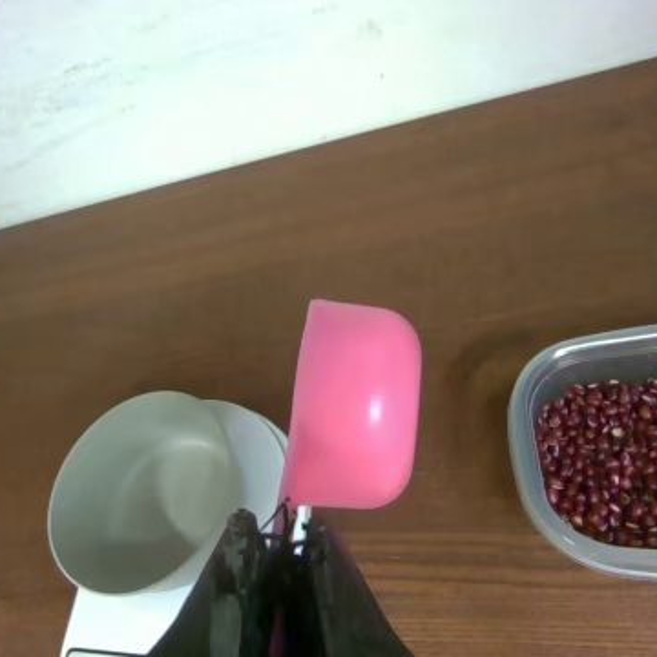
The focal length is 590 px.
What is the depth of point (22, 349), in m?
0.578
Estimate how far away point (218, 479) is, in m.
0.369
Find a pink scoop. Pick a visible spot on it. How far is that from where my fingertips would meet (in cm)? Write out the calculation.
Where the fingertips would meet: pixel (291, 545), depth ≈ 9.5 cm
Pink scoop: pixel (356, 389), depth ≈ 10.1 cm
Ahead = object depth − fingertip depth = 10.1 − 9.5 = 0.6 cm
Right of the fingertips ≈ 1.1 cm
Down from the fingertips ≈ -2.4 cm
Straight-line distance = √(ahead² + right² + down²) = √(0.6² + 1.1² + (-2.4)²) = 2.7 cm
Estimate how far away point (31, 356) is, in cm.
56.8
